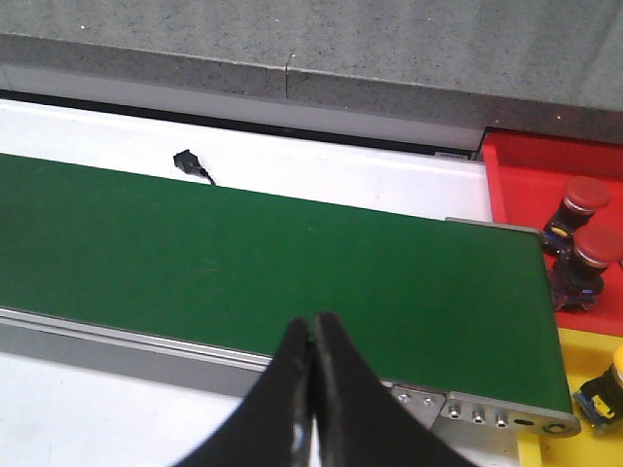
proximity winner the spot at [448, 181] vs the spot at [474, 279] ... The spot at [474, 279]
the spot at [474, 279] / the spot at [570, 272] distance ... 10.4 cm
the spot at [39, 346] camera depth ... 35.7 cm
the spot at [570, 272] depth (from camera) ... 39.9 cm
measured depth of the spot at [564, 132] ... 49.9 cm
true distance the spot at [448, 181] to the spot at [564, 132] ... 12.3 cm
